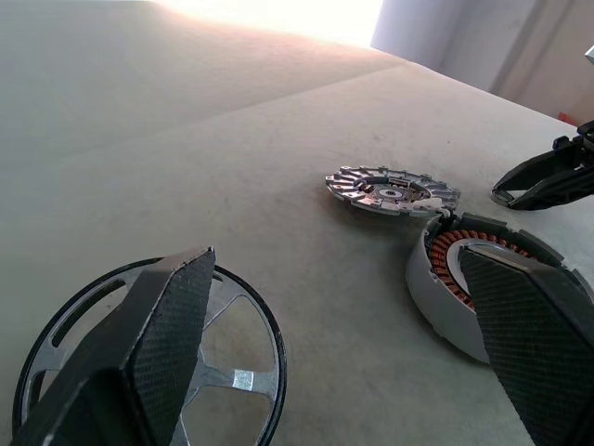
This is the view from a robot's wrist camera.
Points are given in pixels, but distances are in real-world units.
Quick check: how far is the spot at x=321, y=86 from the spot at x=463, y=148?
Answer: Around 17.2 centimetres, point to point.
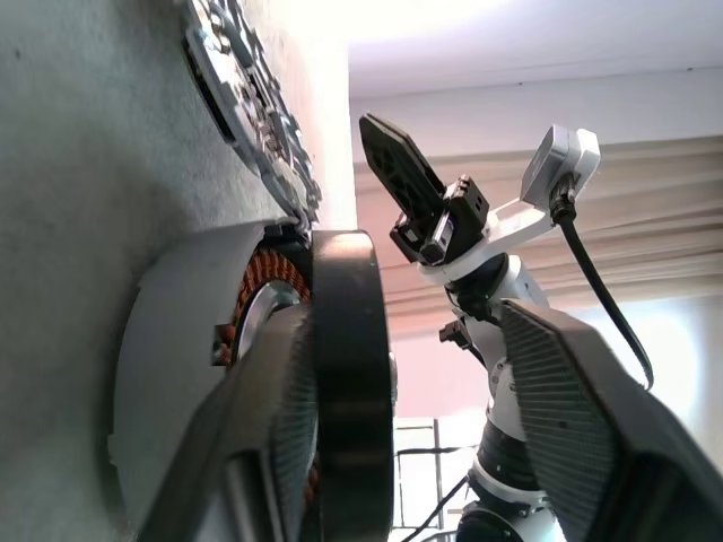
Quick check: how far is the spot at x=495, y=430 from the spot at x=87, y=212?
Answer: Around 32.5 centimetres, point to point.
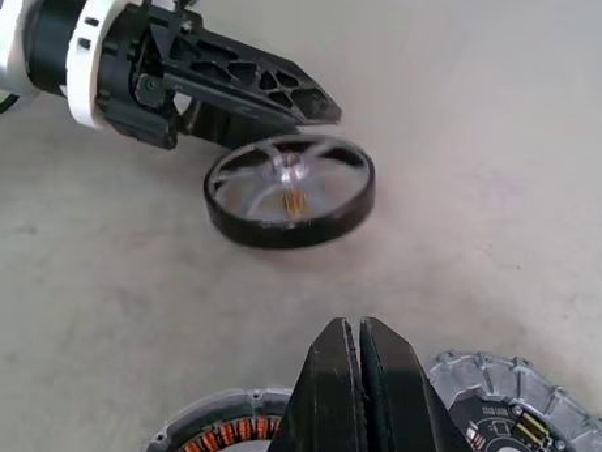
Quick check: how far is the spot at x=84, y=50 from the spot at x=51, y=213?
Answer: Around 9.3 centimetres, point to point.
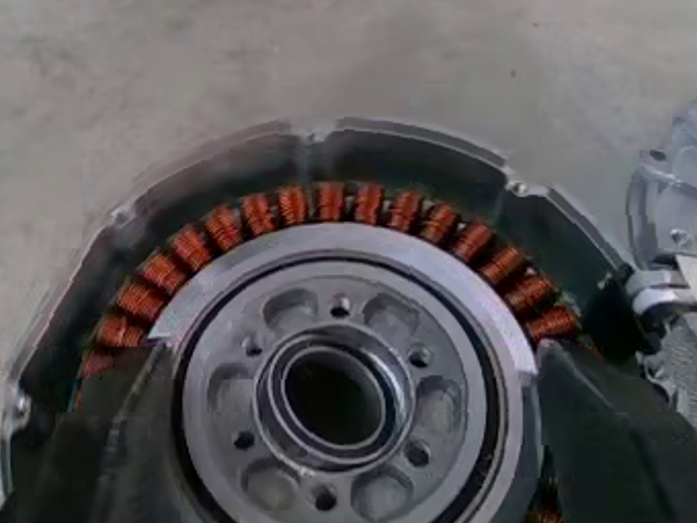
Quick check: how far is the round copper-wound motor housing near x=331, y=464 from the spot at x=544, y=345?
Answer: Around 3.2 centimetres, point to point.
